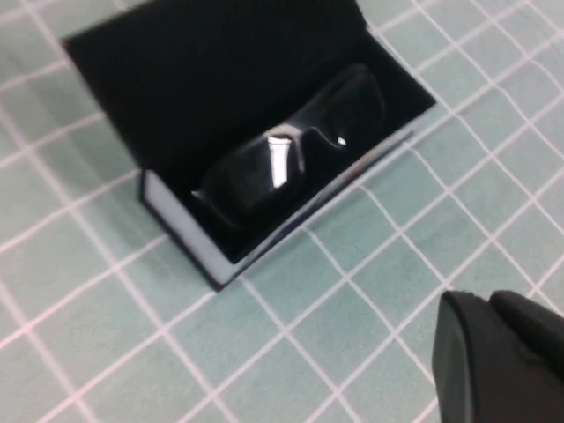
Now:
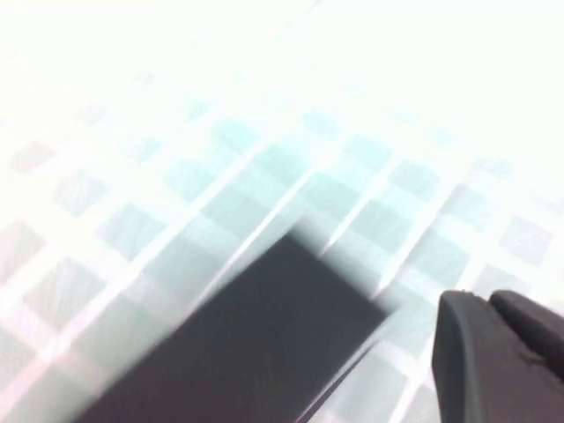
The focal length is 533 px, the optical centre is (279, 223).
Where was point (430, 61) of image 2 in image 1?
out of view
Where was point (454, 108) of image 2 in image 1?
out of view
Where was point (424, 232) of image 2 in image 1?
[495, 92]
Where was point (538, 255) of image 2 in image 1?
out of view
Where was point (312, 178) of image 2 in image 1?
[418, 14]
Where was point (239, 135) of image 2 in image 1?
out of view
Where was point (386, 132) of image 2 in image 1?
out of view
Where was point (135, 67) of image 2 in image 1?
out of view
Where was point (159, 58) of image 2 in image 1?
out of view
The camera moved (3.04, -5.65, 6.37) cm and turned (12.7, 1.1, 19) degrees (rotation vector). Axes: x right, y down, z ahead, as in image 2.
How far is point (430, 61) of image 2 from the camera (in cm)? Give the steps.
In image 1: out of view, so can't triangulate
Depth: about 44.2 cm
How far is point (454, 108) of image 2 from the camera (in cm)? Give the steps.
In image 1: out of view, so can't triangulate
Depth: about 41.0 cm
